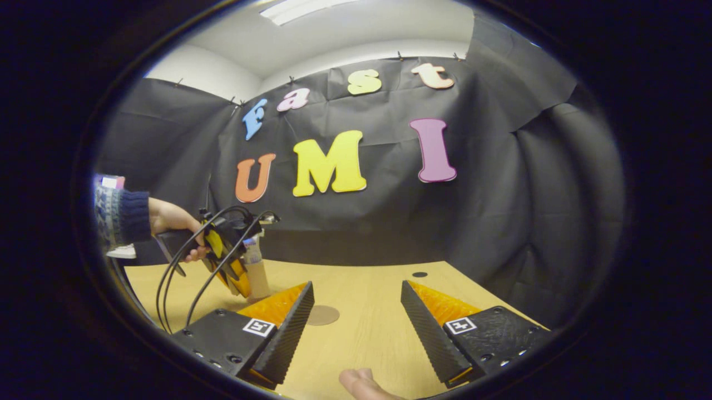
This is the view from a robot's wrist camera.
For this image, is the camera closer to point (471, 146) or not, when compared with point (289, 196)? Return JSON. -> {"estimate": true}
Tell me which of point (299, 231) and point (504, 211) is more distant from the lens. Return JSON. -> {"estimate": "point (299, 231)"}
How far is point (343, 142) from me, looking through this camera, in meters? Return JSON. -> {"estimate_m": 0.775}
Between point (316, 271) and point (346, 285), what's closest to the camera? Return JSON. -> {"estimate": "point (346, 285)"}
dist point (299, 231) to point (471, 146), in meters? Return JSON. -> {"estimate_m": 0.872}
